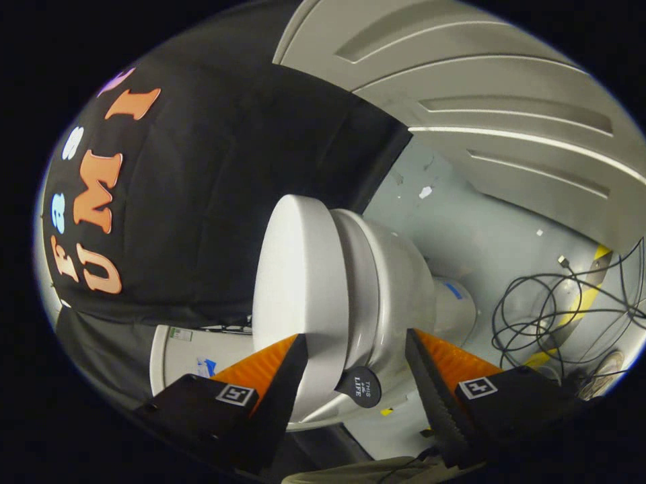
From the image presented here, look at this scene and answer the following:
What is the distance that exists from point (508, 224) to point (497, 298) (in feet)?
0.505

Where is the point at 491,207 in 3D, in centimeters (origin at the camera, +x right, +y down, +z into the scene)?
(31.4, -8.1, 32.4)

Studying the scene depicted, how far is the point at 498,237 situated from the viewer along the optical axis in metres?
0.299

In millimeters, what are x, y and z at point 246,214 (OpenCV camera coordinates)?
(-325, -132, 889)

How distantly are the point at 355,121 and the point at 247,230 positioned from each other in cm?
69.9

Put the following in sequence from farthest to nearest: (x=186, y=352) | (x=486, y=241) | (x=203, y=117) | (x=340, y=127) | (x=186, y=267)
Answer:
1. (x=186, y=267)
2. (x=340, y=127)
3. (x=203, y=117)
4. (x=186, y=352)
5. (x=486, y=241)

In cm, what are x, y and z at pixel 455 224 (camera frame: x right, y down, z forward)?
(27.0, -4.5, 39.5)

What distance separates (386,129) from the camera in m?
0.816

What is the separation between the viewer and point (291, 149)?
777mm

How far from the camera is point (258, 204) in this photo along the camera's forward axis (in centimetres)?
87.7

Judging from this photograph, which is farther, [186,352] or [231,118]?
[231,118]

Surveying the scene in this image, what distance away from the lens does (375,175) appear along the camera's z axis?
93.9 cm

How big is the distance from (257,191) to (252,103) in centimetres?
40.7

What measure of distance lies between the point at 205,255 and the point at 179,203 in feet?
1.026

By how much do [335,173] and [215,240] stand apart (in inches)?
24.42

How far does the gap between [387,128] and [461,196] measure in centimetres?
62.0

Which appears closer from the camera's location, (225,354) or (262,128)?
(225,354)

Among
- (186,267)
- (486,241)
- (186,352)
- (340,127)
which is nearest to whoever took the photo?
(486,241)

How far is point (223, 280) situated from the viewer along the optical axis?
1.061 meters

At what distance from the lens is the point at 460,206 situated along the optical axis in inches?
15.51

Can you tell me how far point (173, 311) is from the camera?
1.007 m

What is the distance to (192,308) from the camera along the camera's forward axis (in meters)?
1.075

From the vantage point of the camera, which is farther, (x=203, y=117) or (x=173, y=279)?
(x=173, y=279)
